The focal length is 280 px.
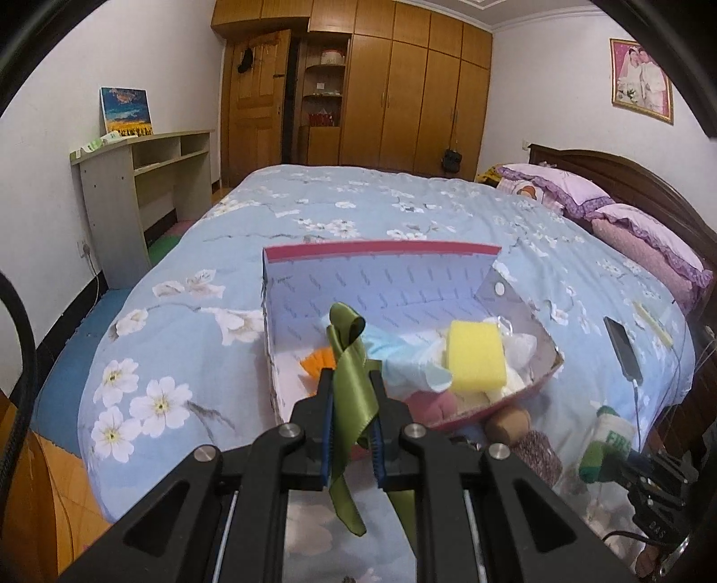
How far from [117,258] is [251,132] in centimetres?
236.3

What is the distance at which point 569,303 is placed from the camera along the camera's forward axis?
15.21 inches

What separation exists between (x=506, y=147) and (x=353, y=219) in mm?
2684

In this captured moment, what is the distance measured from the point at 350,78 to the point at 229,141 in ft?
5.318

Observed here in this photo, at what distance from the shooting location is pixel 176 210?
73.81 inches

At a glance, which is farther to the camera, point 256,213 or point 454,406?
point 256,213

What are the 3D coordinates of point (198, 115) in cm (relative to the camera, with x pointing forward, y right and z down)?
(194.1, -146.8, -189.6)

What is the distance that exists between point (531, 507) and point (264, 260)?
0.245 metres

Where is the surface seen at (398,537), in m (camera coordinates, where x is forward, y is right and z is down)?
(0.142, 0.037, 0.163)

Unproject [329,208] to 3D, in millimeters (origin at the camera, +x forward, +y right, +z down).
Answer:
(623, -41, -232)

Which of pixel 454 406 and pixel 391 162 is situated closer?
pixel 454 406

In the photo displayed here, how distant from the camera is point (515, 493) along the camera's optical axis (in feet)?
0.154

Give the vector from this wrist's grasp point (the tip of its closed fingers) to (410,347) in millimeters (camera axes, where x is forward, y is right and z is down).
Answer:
(84, 51, -2)

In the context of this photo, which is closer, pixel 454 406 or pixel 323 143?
pixel 454 406

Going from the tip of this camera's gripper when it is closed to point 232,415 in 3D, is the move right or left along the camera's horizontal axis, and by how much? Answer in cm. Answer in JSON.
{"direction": "left", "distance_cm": 9.4}

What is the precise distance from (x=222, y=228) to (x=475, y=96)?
3.260 metres

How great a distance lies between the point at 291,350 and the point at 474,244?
23.2 centimetres

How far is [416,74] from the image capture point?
203.5 cm

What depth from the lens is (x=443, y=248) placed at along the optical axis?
0.281 meters

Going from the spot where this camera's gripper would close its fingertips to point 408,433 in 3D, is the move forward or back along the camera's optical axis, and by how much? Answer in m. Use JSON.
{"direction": "back", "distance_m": 0.058}

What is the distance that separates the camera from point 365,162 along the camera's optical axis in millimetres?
2632

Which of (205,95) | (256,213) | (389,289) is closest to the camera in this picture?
(389,289)

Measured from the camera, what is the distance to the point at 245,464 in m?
0.063

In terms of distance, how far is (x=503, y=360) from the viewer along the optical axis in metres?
0.226

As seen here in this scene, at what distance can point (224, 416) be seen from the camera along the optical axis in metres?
0.198

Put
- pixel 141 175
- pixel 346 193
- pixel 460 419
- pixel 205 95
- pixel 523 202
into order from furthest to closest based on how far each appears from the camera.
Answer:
1. pixel 205 95
2. pixel 141 175
3. pixel 523 202
4. pixel 346 193
5. pixel 460 419

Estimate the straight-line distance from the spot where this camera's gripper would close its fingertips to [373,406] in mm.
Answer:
46
